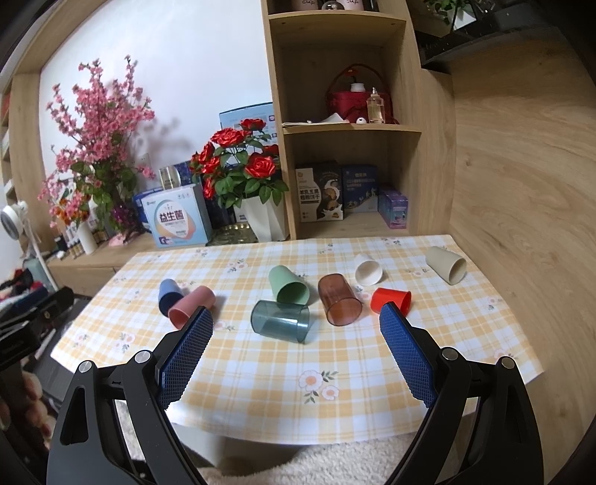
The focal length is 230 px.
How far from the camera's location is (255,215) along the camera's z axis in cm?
72.1

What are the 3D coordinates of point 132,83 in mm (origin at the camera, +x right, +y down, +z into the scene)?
(-875, -889, 767)

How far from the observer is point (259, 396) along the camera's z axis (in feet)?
0.98

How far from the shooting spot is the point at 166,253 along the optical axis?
784 mm

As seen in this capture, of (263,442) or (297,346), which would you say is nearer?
(263,442)

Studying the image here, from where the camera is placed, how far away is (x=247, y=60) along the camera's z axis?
74.3cm

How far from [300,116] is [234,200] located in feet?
1.56

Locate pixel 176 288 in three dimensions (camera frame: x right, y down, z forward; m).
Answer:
(-0.272, 0.094, 0.481)

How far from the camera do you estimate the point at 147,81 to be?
2.552 ft

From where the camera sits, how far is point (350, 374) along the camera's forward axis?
320 millimetres

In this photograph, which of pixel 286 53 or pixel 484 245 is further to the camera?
pixel 286 53

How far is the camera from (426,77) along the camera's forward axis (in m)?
0.44

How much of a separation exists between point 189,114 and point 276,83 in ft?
2.01

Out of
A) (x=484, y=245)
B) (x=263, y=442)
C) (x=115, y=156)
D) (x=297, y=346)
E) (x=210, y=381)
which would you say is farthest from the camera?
(x=115, y=156)

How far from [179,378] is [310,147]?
0.96 m

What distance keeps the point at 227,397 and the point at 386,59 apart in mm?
1099

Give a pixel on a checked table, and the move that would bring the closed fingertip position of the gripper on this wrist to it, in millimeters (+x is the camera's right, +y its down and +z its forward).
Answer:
(335, 358), offset (69, 149, 222)

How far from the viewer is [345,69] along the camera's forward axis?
2.175 feet
